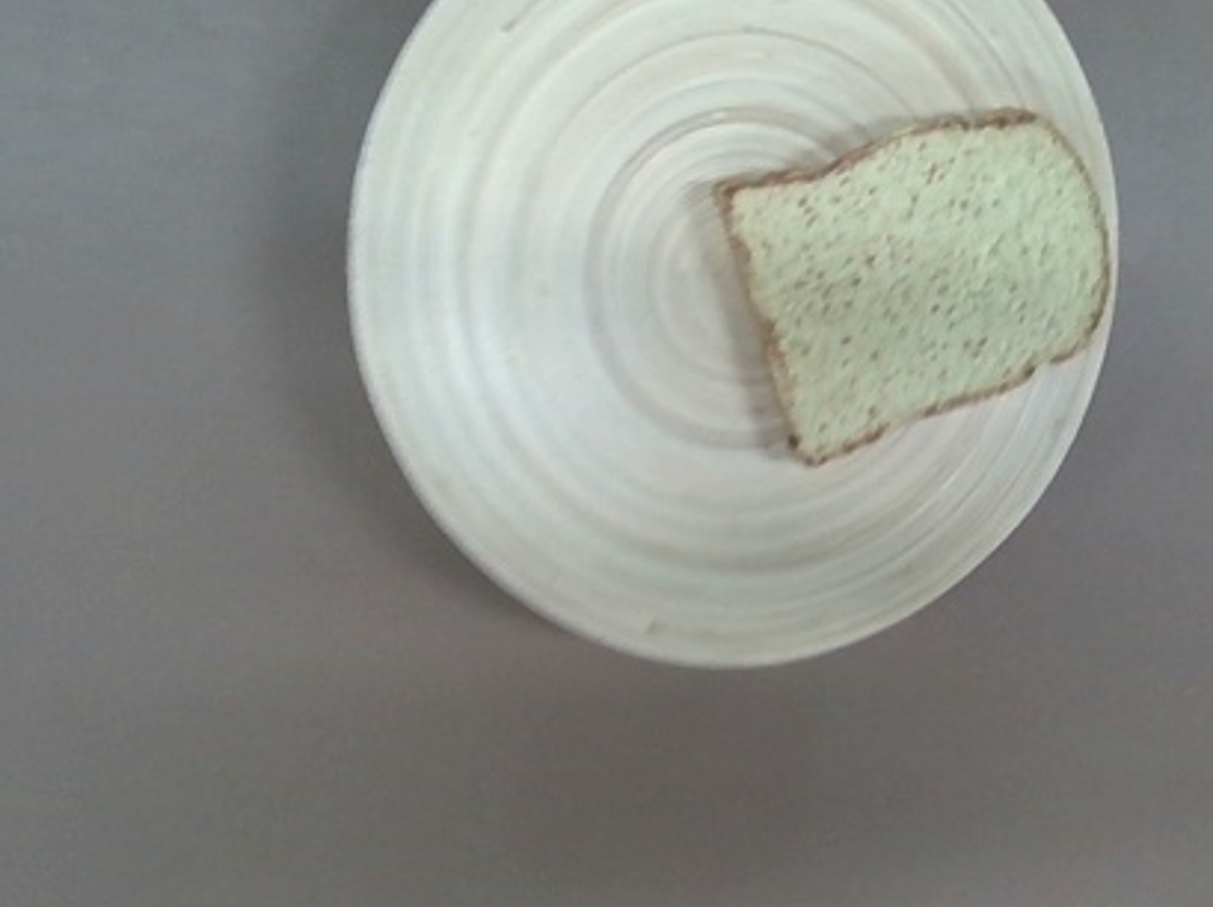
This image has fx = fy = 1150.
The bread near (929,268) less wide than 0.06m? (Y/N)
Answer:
N
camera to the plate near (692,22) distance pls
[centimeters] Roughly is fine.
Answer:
42
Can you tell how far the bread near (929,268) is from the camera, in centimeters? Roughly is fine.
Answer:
46
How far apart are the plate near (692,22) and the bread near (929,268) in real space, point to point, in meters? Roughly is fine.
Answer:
0.13
